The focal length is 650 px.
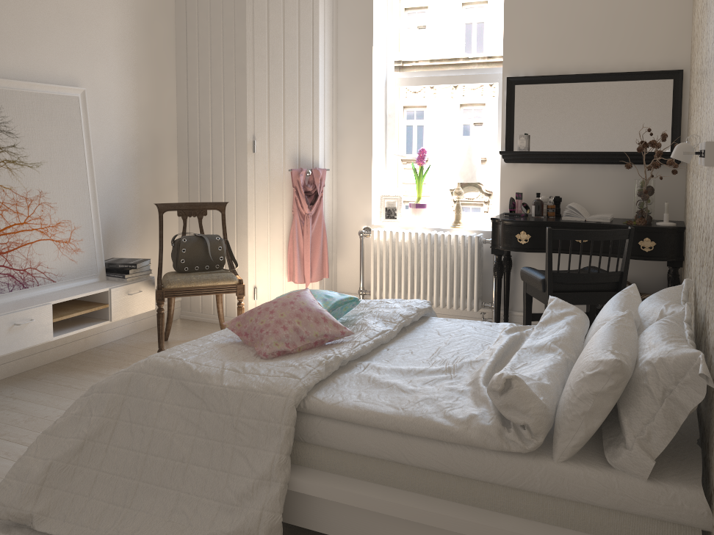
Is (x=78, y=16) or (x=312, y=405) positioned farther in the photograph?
(x=78, y=16)

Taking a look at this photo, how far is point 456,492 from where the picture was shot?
6.04ft

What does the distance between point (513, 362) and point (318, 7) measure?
3.17m

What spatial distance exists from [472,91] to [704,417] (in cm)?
316

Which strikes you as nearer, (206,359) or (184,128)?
(206,359)

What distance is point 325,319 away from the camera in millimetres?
2457

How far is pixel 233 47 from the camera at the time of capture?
4.32 m

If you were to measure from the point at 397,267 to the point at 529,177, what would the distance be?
1.10m

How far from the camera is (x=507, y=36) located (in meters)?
4.16

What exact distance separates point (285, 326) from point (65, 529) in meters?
0.92

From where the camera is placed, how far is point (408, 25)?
473cm

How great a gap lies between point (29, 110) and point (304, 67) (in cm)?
179

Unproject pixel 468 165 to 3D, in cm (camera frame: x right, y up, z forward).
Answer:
(76, 70, 439)

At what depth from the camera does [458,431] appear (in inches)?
71.9

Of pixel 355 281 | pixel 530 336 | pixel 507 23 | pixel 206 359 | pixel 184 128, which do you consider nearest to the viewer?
pixel 206 359

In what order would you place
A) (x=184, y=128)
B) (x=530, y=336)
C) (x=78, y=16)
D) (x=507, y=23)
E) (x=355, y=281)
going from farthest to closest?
1. (x=355, y=281)
2. (x=184, y=128)
3. (x=507, y=23)
4. (x=78, y=16)
5. (x=530, y=336)

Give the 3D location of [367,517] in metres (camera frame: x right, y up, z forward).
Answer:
(0.03, -0.71, 1.94)

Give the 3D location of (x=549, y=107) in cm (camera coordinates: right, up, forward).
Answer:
(126, 104, 412)

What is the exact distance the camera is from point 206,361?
7.47 feet

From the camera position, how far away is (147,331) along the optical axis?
4521 mm

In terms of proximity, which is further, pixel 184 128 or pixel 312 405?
pixel 184 128

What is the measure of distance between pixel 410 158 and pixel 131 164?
6.55 ft

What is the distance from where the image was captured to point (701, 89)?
259 cm
